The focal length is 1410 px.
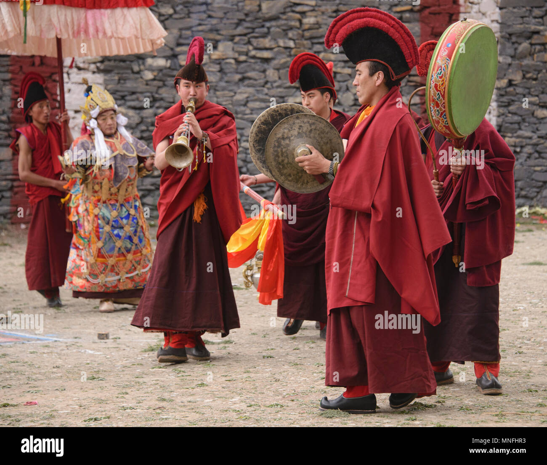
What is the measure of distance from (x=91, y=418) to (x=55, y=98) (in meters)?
18.6

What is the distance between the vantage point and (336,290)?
22.6 ft

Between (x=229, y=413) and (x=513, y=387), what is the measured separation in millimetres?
1884

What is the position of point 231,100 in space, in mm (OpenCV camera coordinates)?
(-792, -2503, 26594)

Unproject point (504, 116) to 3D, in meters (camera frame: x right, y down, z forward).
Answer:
(4.46, -2.25, 27.19)

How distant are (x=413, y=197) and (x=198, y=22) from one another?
64.4ft

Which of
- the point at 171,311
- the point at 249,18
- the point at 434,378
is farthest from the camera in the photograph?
the point at 249,18

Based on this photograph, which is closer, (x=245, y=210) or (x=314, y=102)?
(x=314, y=102)

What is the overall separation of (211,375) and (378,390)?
8.40 feet

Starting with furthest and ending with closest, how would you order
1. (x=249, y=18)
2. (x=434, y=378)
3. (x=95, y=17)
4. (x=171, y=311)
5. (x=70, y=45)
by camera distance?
(x=249, y=18) → (x=70, y=45) → (x=95, y=17) → (x=171, y=311) → (x=434, y=378)

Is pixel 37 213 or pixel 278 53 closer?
pixel 37 213

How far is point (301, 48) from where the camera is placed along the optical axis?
26500mm

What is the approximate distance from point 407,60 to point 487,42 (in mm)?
972

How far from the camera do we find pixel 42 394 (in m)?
8.23

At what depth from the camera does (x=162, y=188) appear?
1002cm

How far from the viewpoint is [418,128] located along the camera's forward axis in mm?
7598

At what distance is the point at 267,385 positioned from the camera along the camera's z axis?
8.49 metres

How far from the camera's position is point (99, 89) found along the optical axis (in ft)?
44.7

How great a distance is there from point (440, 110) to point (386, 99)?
17.9 inches

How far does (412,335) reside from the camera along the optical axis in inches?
267

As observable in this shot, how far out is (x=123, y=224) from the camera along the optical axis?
13.8 meters

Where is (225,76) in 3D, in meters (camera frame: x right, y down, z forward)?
(-0.91, -2.93, 26.47)

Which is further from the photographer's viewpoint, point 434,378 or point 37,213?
point 37,213
